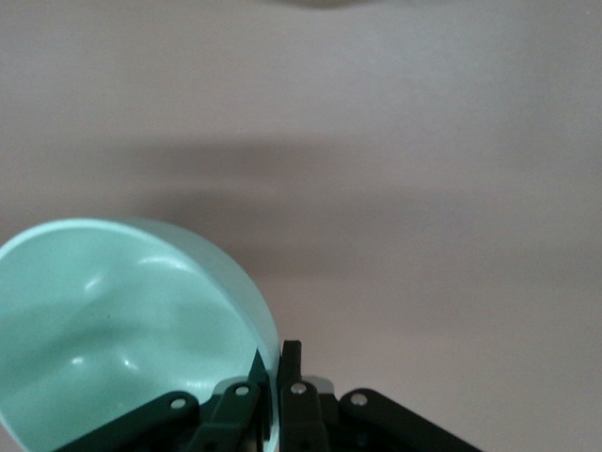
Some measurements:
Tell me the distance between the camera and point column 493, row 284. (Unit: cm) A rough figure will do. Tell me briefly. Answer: Maybe 32 cm.
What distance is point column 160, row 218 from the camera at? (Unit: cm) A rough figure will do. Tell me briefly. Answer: Around 31 cm.
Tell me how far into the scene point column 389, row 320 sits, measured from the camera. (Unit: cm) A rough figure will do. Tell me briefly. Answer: Maybe 33 cm.
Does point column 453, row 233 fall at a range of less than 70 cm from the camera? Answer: Yep
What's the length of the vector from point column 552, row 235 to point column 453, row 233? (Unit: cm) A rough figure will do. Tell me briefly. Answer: roughly 8 cm
